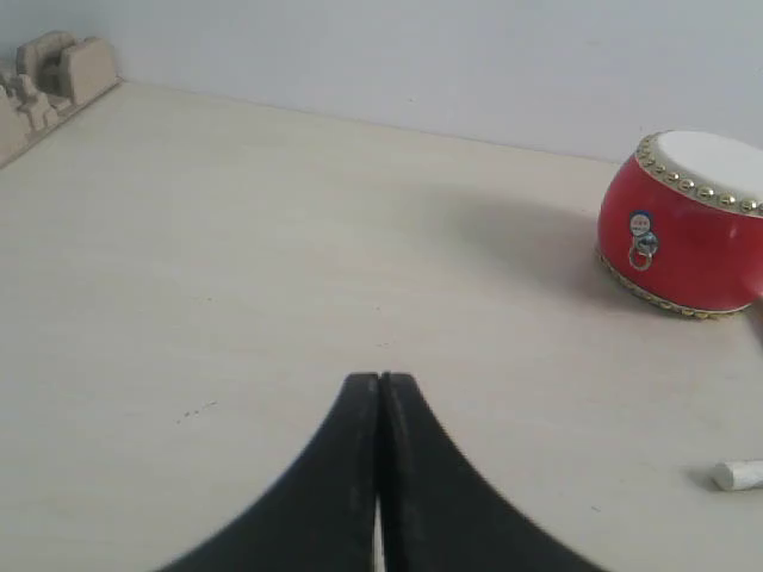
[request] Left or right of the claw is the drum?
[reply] Hmm, right.
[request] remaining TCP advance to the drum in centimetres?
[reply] About 28.4 cm along the axis.
